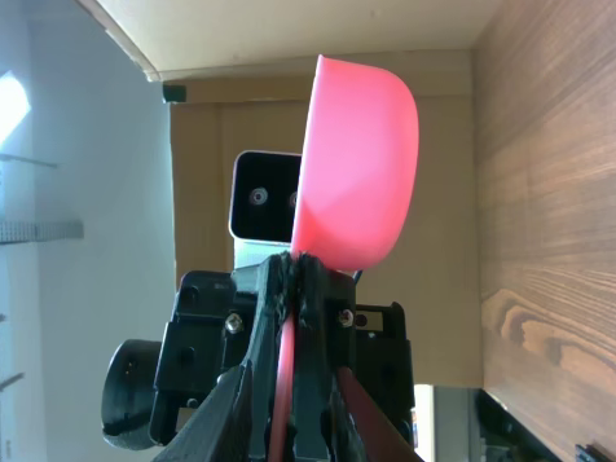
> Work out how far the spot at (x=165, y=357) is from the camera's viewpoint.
I'd say 6.7 inches.
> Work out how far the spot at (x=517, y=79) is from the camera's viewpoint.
I'd say 29.9 inches.
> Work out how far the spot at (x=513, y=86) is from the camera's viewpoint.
I'd say 30.6 inches.
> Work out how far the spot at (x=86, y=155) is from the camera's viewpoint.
I'd say 90.3 inches.
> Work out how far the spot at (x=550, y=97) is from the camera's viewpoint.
I'd say 25.7 inches.
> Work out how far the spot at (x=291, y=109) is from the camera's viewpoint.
I'd say 39.7 inches.
